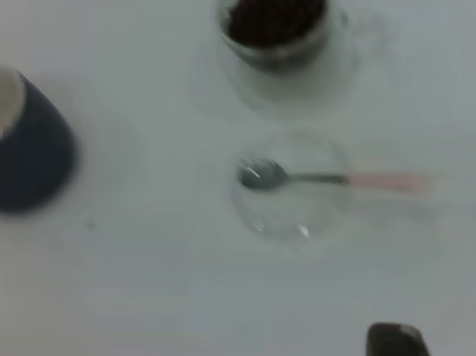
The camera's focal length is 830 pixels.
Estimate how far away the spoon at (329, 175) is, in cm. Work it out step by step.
Real size ≈ 13.6 cm
Edge pixels: (237, 175), (429, 176)
Apparent size = sqrt((429 - 237)^2 + (176 - 175)^2) = 192 px
Distance from the camera = focal length * real size / apparent size = 830 * 13.6 / 192 = 58.8 cm
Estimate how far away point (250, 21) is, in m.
0.596
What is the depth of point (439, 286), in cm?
52.9
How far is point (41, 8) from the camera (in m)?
0.731
